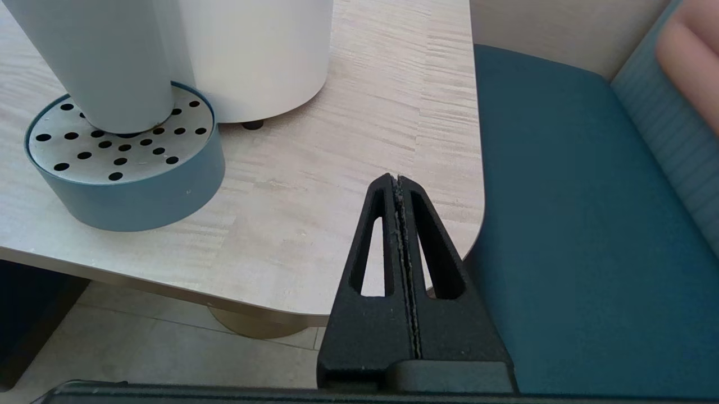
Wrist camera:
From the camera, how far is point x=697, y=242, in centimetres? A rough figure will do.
approximately 75 cm

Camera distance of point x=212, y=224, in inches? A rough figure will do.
approximately 11 in

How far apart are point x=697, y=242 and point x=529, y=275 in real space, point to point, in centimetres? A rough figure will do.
approximately 41 cm

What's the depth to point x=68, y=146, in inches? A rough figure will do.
approximately 10 in

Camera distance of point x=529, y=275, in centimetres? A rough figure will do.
approximately 65 cm

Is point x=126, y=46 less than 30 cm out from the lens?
yes

